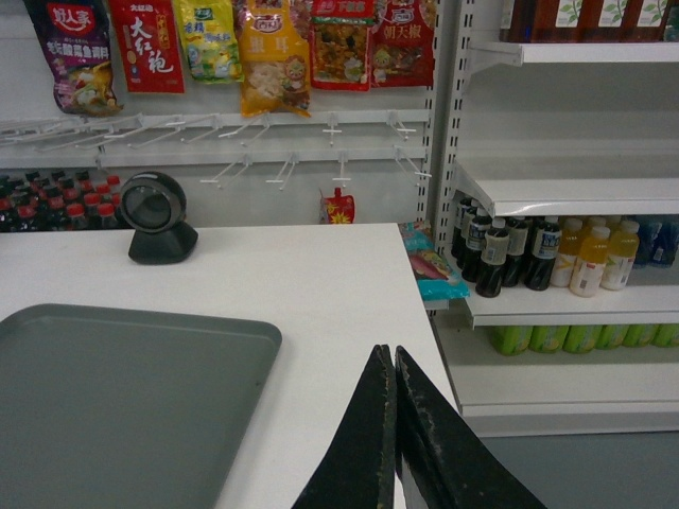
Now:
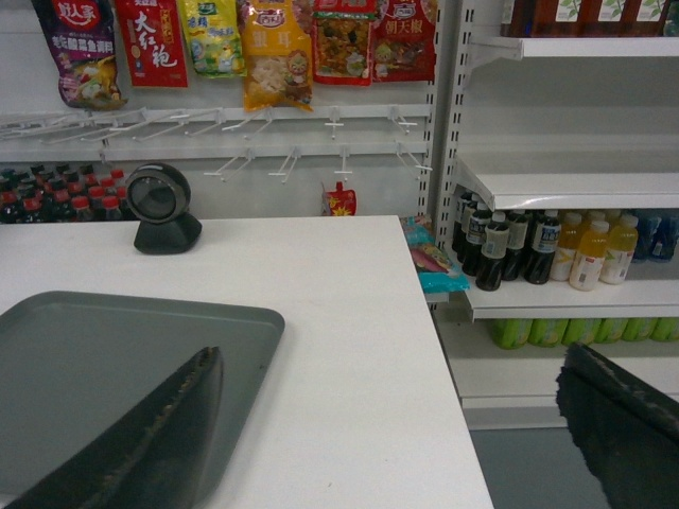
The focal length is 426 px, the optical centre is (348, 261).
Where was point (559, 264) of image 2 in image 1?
[560, 270]
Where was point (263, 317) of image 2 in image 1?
[260, 331]
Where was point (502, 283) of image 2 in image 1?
[502, 290]
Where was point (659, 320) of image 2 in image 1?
[660, 326]
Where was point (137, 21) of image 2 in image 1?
[133, 27]
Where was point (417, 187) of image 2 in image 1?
[416, 192]
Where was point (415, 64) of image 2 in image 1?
[413, 69]
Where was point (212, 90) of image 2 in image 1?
[209, 96]
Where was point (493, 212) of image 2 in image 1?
[493, 218]
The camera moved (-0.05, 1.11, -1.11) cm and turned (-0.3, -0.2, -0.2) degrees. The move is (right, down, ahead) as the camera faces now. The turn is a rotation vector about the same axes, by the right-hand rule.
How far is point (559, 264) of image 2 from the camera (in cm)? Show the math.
In image 1: (560, 270)
Lens distortion: small
Corrected for the turn = (560, 270) rotated by (0.3, 0.2, 0.2) degrees = (562, 269)
Shift in y = 269 - 264 = 5 px, too small to triangulate
Estimated depth: about 108.3 cm
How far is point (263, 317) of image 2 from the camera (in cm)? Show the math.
In image 1: (260, 331)
Lens distortion: small
Corrected for the turn = (260, 331) rotated by (0.3, 0.2, 0.2) degrees = (261, 328)
Shift in y = 328 - 317 = 11 px
Pixels from centre = 328 - 261 = 67 px
Depth = (focal length * move down - pixels from centre * move ahead) / shift = (426 * 1.11 - 67 * (-1.11)) / 11 = (472.86 - (-74.37)) / 11 = 547.23 / 11 = 49.7 cm
